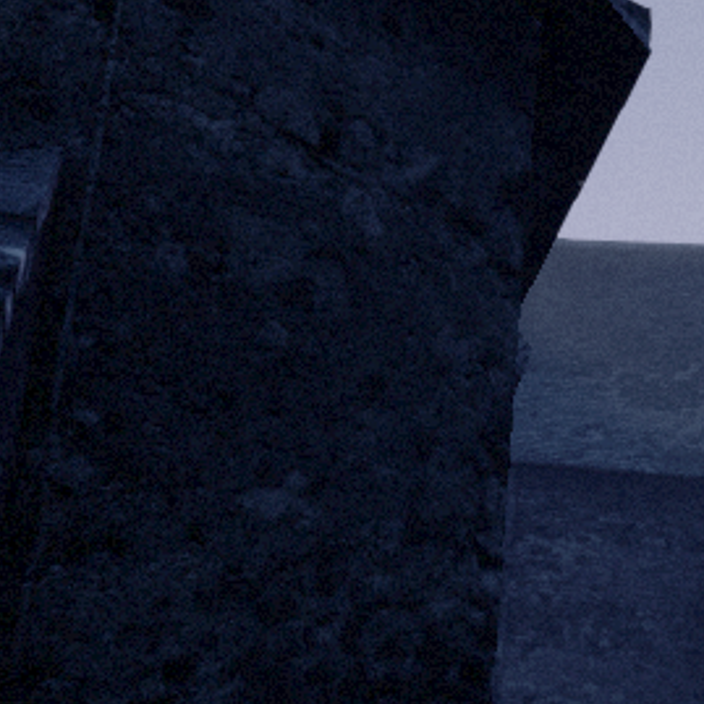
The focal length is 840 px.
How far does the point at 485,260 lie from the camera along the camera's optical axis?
5.06 metres

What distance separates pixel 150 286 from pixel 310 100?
136 cm

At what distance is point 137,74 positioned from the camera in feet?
11.1

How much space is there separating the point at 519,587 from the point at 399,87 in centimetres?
1367

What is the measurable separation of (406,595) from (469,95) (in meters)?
2.81

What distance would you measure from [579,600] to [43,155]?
51.3 ft

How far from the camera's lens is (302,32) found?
4159mm

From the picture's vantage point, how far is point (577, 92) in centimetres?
612

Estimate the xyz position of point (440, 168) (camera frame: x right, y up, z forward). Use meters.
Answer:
(0.43, 0.94, 4.85)

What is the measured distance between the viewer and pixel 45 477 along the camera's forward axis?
9.19ft

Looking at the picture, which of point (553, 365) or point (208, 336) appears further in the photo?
point (553, 365)

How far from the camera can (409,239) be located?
15.0ft

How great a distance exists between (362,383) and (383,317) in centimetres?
38

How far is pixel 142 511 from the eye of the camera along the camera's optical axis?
10.1 ft

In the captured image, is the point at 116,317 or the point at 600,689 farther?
the point at 600,689

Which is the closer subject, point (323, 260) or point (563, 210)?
point (323, 260)

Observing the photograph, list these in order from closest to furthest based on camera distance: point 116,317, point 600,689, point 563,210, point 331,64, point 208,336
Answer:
point 116,317 < point 208,336 < point 331,64 < point 563,210 < point 600,689

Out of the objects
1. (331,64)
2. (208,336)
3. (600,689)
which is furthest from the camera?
(600,689)

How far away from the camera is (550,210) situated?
24.4 feet

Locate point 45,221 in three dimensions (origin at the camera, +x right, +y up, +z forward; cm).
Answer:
(-104, 44, 279)

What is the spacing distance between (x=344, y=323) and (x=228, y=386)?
803mm

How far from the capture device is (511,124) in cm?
544

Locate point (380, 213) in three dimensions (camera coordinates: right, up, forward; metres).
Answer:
(0.11, 0.66, 4.42)
